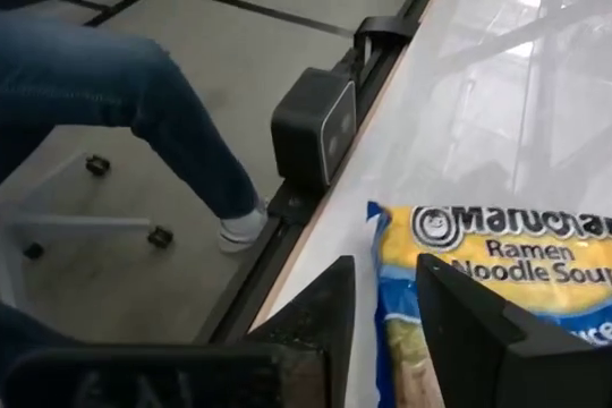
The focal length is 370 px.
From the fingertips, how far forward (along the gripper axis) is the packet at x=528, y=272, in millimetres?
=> Roughly 26 mm.
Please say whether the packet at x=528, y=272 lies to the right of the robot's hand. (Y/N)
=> Y.
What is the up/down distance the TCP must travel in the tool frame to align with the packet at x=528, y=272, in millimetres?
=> Jog 17 mm down.
